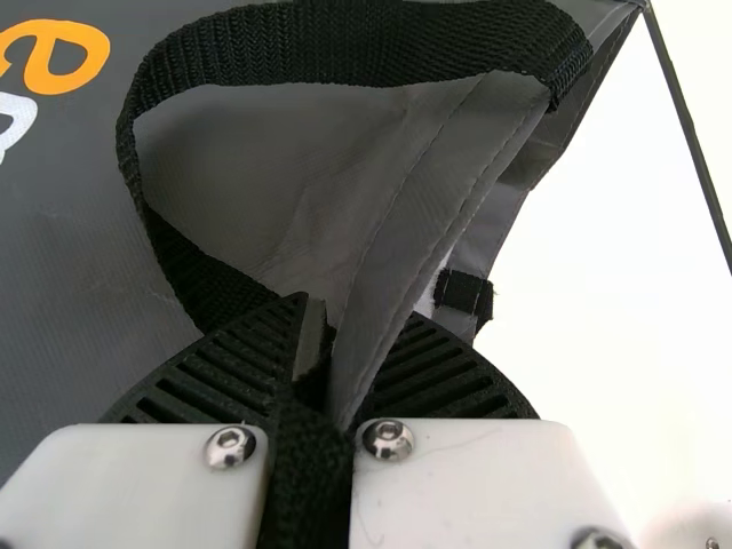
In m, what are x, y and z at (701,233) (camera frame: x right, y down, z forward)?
(0.317, -0.032, 0.417)

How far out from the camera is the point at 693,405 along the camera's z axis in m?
0.343

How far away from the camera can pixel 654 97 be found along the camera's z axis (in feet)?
1.496

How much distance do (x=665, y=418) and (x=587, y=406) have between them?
6.6cm

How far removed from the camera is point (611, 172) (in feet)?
1.355

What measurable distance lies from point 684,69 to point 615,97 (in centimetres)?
11.8

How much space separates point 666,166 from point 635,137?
0.042 metres

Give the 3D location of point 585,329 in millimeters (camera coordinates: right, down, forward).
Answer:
(171, 49, 347)

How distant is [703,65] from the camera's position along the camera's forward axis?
0.493 meters

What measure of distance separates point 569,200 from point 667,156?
0.472 feet

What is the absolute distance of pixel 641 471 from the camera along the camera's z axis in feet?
1.046

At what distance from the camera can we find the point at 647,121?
445 mm

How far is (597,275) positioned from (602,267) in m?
0.010

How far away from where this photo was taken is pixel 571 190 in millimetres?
395

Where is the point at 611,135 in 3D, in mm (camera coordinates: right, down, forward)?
(236, -127, 425)

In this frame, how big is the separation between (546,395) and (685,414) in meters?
0.117

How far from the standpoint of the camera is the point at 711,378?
35.4 cm

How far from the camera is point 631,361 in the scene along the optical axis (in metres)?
0.344
